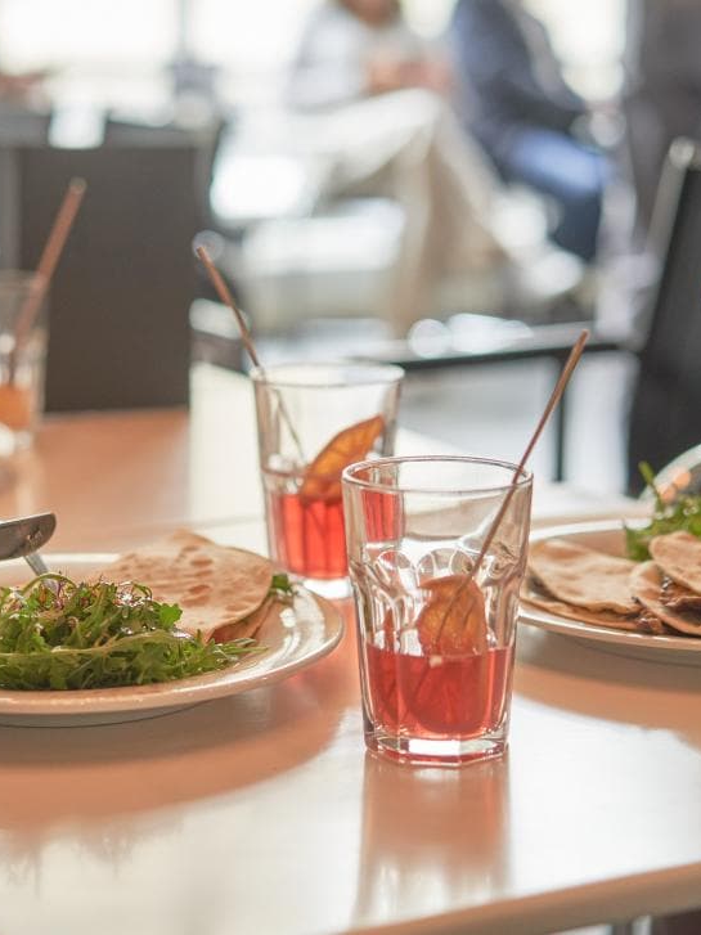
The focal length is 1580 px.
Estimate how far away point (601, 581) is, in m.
1.031
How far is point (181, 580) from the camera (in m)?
1.016
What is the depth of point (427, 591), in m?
0.830
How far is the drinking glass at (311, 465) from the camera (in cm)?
117.2
